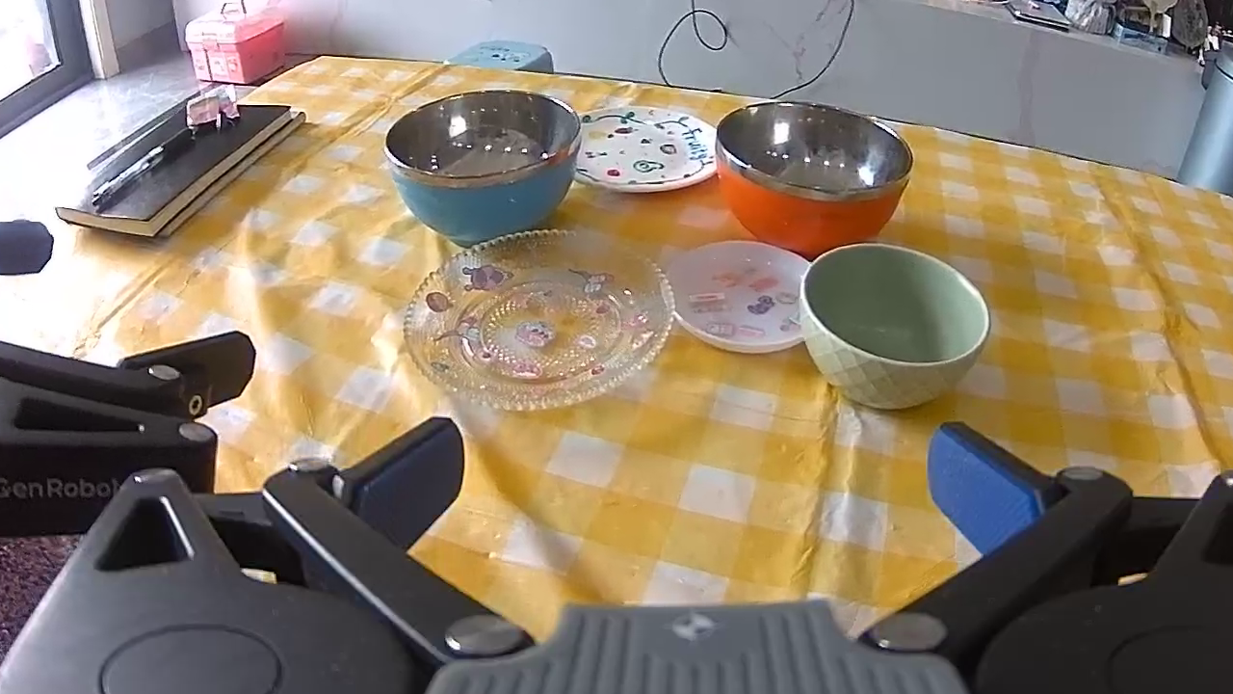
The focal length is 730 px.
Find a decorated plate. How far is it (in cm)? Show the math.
Pixel: (536, 320)
Endpoints: (405, 333), (672, 307)
Size in pixels = sqrt((672 - 405)^2 + (333 - 307)^2) = 268 px
Real size: about 15.5 cm
Depth = focal length * real size / size in pixels = 730 * 15.5 / 268 = 42.2 cm
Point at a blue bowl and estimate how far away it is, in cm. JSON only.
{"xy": [504, 185], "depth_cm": 40.0}
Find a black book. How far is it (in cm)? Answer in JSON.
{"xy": [161, 173], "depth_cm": 47.4}
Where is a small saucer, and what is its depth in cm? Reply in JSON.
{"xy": [734, 289], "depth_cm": 43.2}
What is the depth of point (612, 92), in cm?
67.1
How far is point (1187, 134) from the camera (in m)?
1.44
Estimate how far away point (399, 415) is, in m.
0.34
